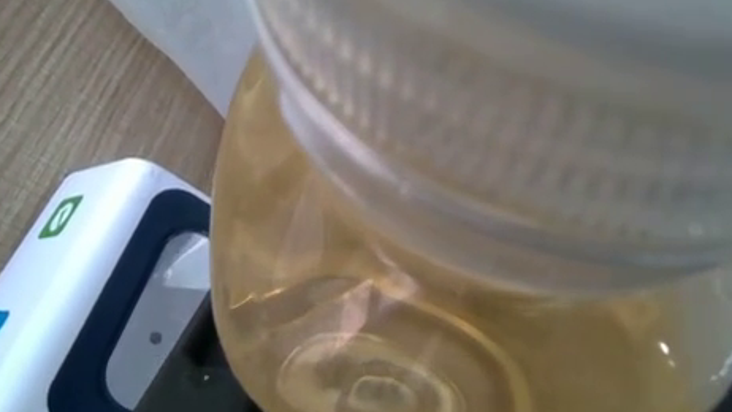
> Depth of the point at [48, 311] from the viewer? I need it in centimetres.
15.7
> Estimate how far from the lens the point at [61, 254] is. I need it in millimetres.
171
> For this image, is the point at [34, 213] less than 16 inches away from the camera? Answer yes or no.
Yes.
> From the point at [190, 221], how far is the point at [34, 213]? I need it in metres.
0.066
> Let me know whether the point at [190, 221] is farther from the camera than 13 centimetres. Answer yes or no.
Yes.
